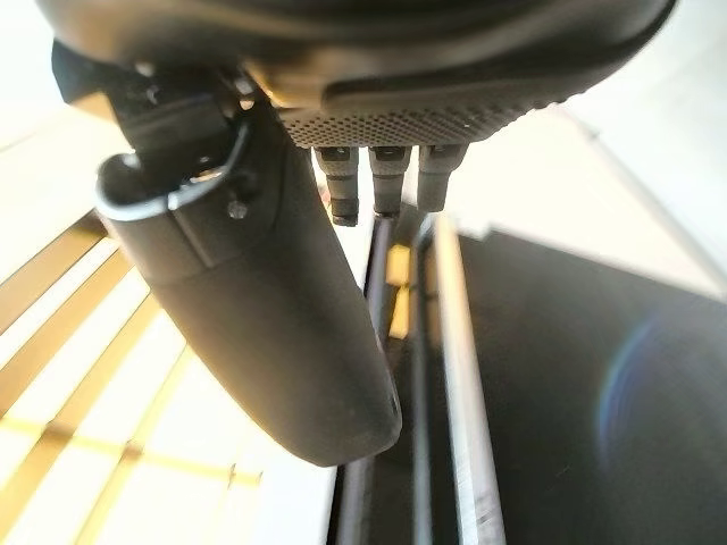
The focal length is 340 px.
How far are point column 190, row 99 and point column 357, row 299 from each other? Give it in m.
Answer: About 0.049 m
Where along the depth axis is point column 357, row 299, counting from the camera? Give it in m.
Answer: About 0.080 m
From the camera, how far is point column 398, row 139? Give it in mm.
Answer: About 74 mm
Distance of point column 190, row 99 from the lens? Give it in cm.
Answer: About 4.6 cm
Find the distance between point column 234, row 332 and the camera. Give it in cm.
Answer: About 6.3 cm
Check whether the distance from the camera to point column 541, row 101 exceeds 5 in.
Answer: No
